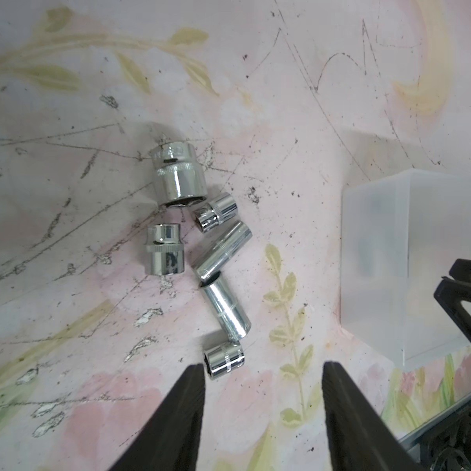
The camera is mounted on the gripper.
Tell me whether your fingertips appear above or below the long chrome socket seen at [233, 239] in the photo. below
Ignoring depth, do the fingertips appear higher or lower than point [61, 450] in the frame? higher
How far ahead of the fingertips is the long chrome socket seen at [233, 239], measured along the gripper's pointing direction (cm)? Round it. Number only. 10
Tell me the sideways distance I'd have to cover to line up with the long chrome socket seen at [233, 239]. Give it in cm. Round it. left: 2
